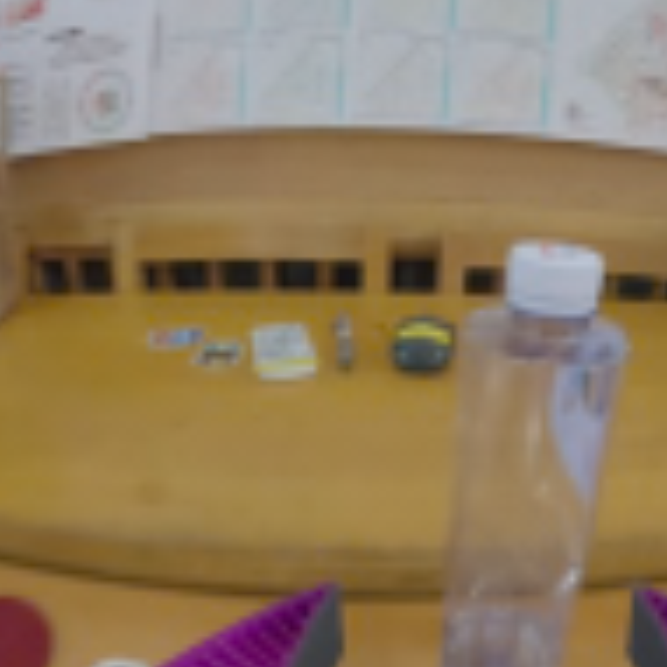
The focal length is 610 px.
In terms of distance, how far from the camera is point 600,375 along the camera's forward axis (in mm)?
192

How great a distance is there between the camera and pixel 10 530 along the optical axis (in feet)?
1.18

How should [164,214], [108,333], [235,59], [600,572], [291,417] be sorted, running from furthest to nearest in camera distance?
[164,214] > [235,59] > [108,333] > [291,417] > [600,572]

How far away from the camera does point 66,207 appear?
2.633 ft

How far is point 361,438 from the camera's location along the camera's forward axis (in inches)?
17.12

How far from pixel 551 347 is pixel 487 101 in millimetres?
575

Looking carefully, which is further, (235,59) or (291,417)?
(235,59)

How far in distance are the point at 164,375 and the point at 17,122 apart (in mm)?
490

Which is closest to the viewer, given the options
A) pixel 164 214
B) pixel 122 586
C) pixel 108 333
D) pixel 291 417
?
pixel 122 586

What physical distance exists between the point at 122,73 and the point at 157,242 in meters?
0.23

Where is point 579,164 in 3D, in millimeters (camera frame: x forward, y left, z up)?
(710, -300, 218)

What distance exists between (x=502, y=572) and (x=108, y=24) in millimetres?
775

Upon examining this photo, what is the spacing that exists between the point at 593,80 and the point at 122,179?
617 mm

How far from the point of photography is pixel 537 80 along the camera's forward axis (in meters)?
0.67

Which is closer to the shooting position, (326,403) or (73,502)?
(73,502)

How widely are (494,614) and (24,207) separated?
0.84 m

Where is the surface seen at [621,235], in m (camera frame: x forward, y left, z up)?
(0.729, -0.367, 0.133)

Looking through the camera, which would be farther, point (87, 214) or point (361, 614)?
point (87, 214)

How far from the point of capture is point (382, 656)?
12.11 inches

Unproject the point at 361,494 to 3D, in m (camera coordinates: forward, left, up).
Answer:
(0.374, -0.015, -0.100)

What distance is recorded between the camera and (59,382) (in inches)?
20.99

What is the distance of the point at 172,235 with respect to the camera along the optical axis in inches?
30.92

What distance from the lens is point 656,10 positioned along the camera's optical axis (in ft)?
2.01
